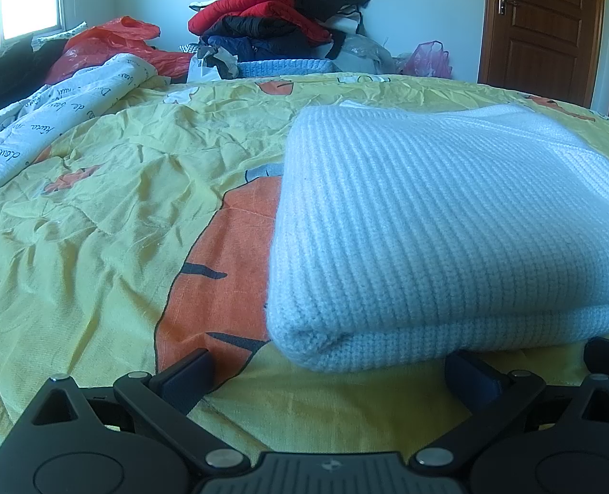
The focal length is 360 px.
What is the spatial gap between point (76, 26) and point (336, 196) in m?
2.71

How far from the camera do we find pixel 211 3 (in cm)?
148.9

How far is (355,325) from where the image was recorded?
117 mm

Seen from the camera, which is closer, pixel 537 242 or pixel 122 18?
pixel 537 242

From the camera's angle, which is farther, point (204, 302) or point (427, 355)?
point (204, 302)

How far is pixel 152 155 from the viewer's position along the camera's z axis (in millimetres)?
333

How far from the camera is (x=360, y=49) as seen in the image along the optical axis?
1.64 meters

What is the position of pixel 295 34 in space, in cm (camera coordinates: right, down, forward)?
(-5.9, -100.1, 147.6)

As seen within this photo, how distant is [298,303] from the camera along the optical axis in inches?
4.67

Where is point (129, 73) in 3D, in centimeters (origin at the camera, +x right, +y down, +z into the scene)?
(-32.6, -32.1, 54.9)

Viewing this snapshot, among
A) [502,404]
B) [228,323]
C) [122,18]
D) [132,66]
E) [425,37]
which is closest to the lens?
[502,404]

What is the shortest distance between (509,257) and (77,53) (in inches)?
42.42

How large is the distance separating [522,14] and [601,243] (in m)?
2.44

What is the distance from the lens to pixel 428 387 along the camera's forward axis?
0.426ft

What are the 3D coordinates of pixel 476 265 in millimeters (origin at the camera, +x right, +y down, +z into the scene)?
(59, 6, 113)

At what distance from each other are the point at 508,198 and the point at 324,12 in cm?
182.8

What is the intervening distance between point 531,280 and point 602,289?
42 mm

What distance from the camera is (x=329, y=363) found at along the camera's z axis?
0.418ft

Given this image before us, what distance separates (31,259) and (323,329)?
221mm

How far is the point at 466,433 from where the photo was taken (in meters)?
0.06

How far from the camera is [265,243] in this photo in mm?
208

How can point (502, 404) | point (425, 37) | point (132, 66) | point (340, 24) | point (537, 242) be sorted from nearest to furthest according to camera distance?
point (502, 404)
point (537, 242)
point (132, 66)
point (340, 24)
point (425, 37)

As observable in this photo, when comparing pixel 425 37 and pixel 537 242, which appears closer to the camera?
pixel 537 242
